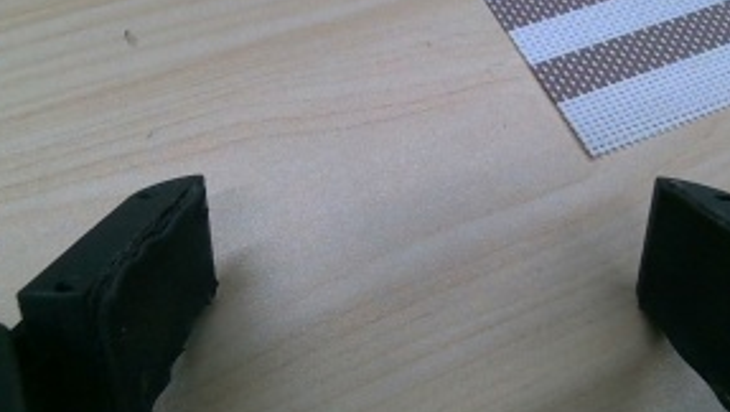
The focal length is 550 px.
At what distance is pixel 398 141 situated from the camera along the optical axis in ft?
0.386

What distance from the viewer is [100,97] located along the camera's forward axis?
125 mm

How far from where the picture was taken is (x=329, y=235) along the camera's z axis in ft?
0.358

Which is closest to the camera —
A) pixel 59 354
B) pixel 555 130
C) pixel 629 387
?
pixel 59 354

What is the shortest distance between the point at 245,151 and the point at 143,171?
2.1 cm

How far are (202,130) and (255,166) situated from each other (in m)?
0.015

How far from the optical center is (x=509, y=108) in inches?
4.75

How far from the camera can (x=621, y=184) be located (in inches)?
4.40

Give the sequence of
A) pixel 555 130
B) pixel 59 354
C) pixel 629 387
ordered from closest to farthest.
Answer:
pixel 59 354 → pixel 629 387 → pixel 555 130

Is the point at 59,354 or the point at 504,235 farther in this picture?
the point at 504,235

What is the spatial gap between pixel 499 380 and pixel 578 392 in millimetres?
14

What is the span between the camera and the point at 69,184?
11.6 centimetres

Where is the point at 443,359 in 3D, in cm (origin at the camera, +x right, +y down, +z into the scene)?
(1.4, 2.7, 9.8)

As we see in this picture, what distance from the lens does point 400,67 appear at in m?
0.126

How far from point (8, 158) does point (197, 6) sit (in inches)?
2.16

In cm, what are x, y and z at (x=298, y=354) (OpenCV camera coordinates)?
(-1.2, 2.6, 10.0)

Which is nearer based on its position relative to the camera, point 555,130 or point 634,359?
point 634,359

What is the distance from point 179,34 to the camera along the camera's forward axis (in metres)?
0.132

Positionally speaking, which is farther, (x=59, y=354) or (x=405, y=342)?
(x=405, y=342)

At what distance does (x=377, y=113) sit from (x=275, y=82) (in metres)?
0.025

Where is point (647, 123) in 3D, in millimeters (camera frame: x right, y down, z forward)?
(61, -18, 117)

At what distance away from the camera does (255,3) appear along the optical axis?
136 millimetres

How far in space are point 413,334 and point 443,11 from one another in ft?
0.259
